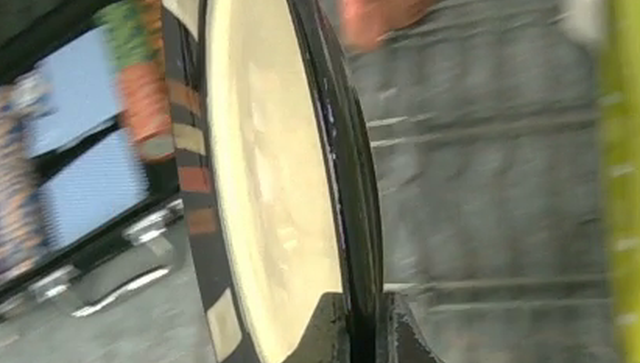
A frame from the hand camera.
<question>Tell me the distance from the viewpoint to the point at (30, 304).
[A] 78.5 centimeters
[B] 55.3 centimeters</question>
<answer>B</answer>
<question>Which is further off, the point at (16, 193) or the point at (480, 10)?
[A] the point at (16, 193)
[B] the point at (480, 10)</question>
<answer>A</answer>
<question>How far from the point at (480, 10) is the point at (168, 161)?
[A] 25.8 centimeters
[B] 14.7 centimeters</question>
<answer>A</answer>
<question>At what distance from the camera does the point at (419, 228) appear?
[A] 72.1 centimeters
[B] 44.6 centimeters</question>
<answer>B</answer>
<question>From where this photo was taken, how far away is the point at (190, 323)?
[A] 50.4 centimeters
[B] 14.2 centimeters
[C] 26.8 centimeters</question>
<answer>A</answer>
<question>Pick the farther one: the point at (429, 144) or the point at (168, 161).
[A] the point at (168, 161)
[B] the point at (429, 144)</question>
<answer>A</answer>
